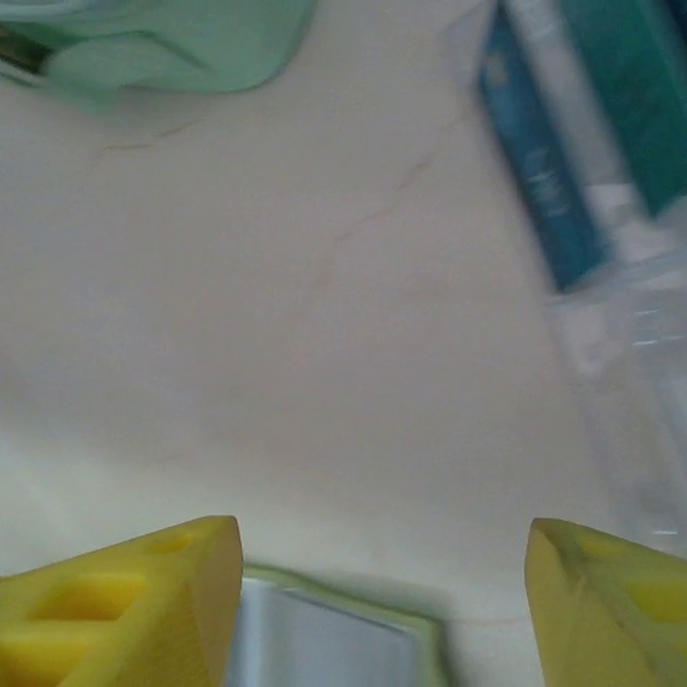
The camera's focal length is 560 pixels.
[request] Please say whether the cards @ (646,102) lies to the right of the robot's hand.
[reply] Yes
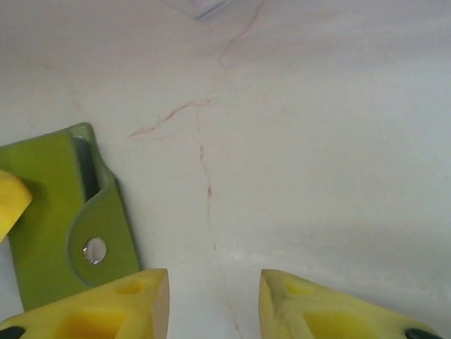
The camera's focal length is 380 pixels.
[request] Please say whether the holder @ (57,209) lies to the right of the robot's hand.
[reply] No
